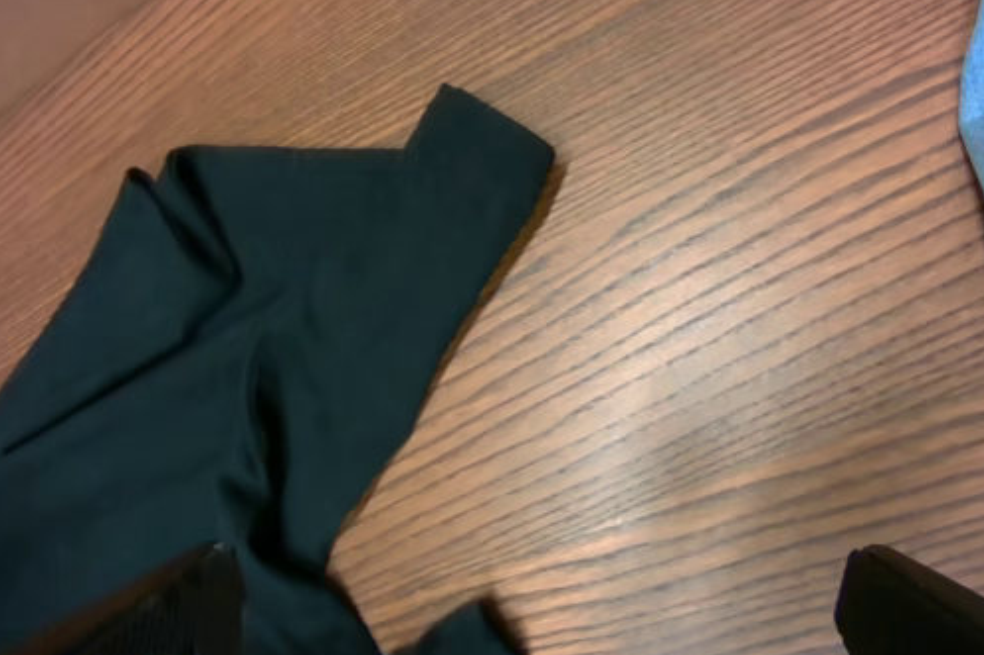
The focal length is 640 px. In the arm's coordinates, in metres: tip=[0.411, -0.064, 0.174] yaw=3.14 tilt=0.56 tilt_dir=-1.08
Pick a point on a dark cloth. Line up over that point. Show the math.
Dark cloth: at (196, 420)
Where the gripper would land: (668, 451)
Error right in the picture ~ -0.252 m
Error up in the picture ~ 0.008 m
Picture right, in the arm's axes = (cos(yaw), sin(yaw)) = (cos(3.14), sin(3.14)) = (-1.000, 0.002)
Picture up, in the arm's axes = (-sin(yaw), cos(yaw)) = (-0.002, -1.000)
Move = error right * picture right + error up * picture up = -0.252 * (-1.000, 0.002) + 0.008 * (-0.002, -1.000) = (0.252, -0.009) m
Goal = tip + move = (0.411, -0.064) + (0.252, -0.009) = (0.663, -0.073) m
Distance to move = sqrt(0.252**2 + (-0.009)**2) = 0.252 m
Lined up before moving (within 0.02 m)? 0.252 >= 0.02, so no
